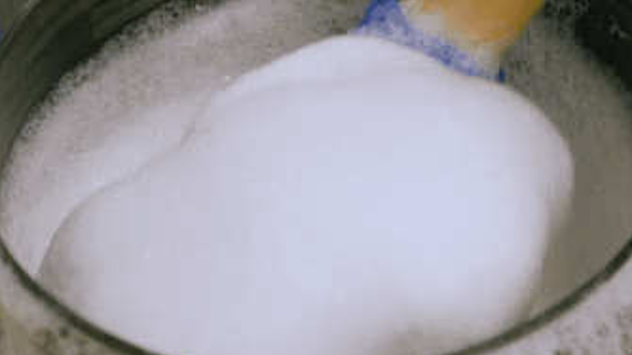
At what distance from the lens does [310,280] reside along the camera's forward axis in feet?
1.45

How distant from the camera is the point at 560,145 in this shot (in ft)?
1.68

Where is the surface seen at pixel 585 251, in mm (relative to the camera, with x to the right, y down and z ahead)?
(116, 32, 507)

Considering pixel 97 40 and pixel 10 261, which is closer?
pixel 10 261

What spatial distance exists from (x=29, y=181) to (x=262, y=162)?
0.38 ft

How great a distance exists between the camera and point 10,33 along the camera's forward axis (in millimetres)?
484

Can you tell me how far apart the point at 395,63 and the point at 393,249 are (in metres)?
0.11

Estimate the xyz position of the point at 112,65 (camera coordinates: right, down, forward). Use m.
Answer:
(-0.09, -0.05, 0.56)

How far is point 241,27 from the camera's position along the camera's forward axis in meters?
0.60

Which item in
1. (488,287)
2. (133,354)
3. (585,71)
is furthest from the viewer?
(585,71)

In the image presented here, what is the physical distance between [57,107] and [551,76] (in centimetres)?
23

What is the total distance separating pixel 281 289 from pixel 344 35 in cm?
17

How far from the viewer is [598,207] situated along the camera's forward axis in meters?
0.51

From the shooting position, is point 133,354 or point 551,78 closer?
point 133,354

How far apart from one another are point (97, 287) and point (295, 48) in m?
0.20

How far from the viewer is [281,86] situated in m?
0.51

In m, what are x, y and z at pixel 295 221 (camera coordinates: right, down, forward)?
(-0.01, 0.02, 0.45)

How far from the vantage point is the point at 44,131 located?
54 centimetres

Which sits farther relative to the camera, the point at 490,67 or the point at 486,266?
the point at 490,67

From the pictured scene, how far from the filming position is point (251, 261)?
0.44m

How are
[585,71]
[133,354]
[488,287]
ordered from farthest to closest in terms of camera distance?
[585,71] → [488,287] → [133,354]

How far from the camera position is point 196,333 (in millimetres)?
438

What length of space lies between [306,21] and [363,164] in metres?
0.16
